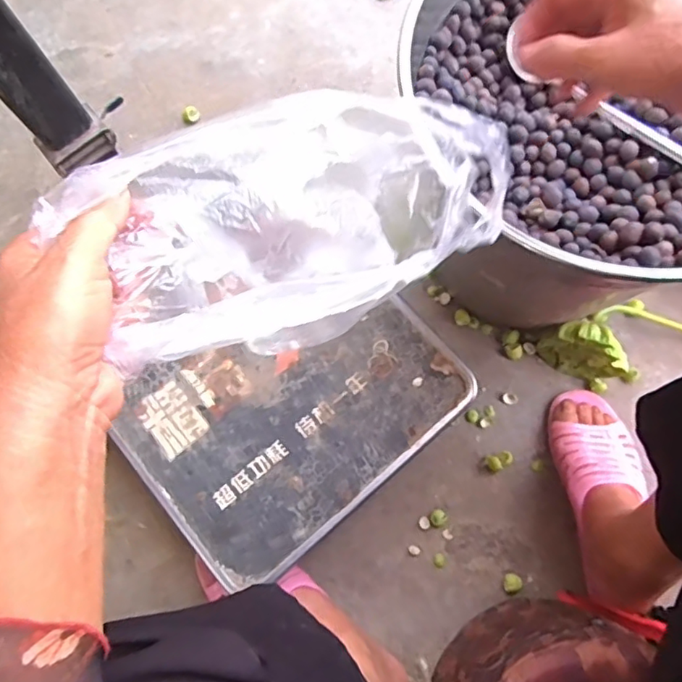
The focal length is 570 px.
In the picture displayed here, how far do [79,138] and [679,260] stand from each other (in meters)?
0.583

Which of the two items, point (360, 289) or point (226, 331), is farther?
point (360, 289)

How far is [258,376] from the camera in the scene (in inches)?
22.48

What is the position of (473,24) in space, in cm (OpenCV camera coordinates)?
(11.3, -27.1, 48.6)

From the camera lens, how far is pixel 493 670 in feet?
1.495

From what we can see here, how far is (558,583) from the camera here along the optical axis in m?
0.604

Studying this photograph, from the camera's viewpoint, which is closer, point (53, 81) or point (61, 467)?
point (61, 467)

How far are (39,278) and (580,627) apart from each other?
48.1 cm

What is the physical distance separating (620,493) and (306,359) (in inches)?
13.44

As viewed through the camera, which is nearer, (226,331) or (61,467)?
(61,467)

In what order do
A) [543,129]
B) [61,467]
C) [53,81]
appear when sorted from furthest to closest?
[53,81], [543,129], [61,467]

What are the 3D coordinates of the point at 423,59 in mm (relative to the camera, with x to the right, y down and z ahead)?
(68, -232, 465)

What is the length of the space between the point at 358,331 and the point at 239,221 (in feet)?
1.064

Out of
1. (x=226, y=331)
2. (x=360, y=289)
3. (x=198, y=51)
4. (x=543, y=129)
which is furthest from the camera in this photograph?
(x=198, y=51)

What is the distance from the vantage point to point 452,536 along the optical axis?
620 millimetres

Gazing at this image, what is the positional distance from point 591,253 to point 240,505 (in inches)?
14.97

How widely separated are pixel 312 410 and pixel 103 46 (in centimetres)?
62.1

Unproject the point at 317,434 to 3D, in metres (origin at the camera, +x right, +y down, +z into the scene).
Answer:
(-0.023, 0.092, 0.557)

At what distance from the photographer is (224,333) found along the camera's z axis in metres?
0.283

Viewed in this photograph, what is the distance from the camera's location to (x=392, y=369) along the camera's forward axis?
1.870ft

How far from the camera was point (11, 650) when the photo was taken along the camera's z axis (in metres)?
0.189

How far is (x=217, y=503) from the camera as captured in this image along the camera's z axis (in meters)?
0.543

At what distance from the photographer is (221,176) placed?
0.266 meters
